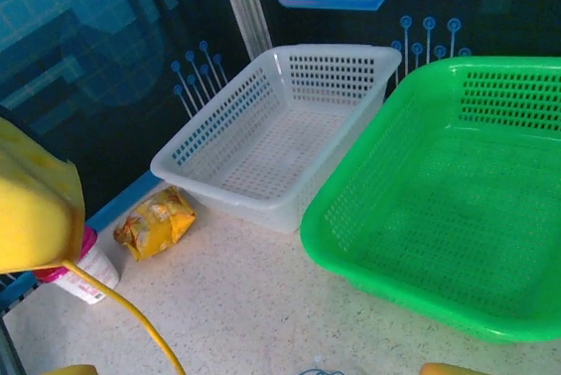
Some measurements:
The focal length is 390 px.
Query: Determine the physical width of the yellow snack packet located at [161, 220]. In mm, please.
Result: roughly 115 mm
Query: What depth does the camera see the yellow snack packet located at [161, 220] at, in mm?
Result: roughly 592 mm
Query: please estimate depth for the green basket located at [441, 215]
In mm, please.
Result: roughly 486 mm
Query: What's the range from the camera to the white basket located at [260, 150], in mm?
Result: roughly 689 mm
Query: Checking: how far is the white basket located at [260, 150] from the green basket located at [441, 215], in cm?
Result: roughly 32.7 cm
